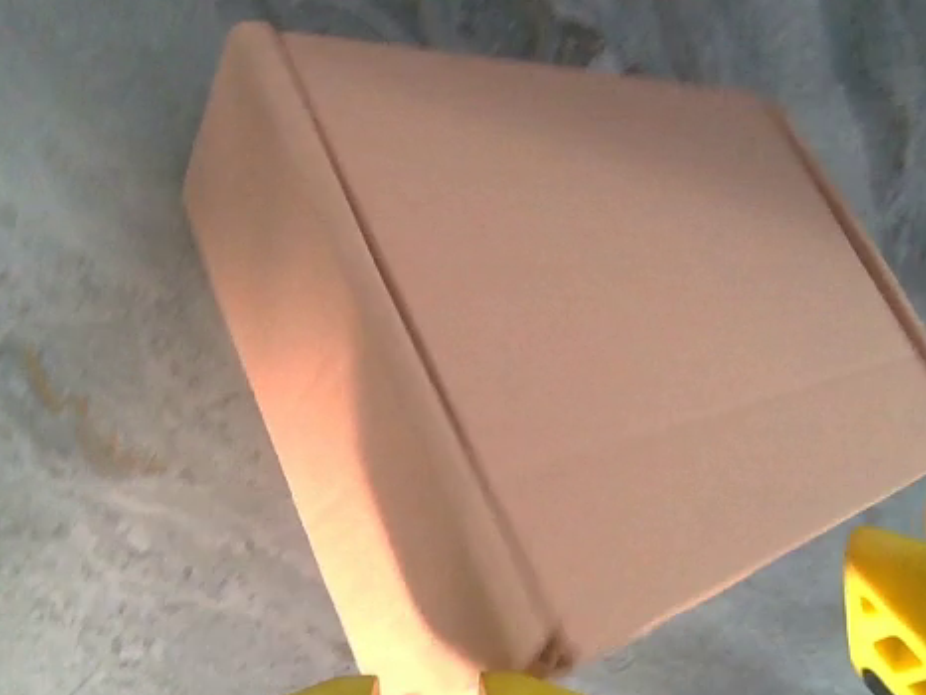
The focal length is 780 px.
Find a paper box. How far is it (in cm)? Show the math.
Pixel: (579, 352)
Opposite edges: (402, 47), (702, 599)
Size in pixels = sqrt((702 - 402)**2 + (599 - 47)**2) = 628 px
Real size ~ 9.9 cm
Depth = focal length * real size / size in pixels = 780 * 9.9 / 628 = 12.3 cm
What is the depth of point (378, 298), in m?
0.11
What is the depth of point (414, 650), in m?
0.11
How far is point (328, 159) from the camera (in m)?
0.11
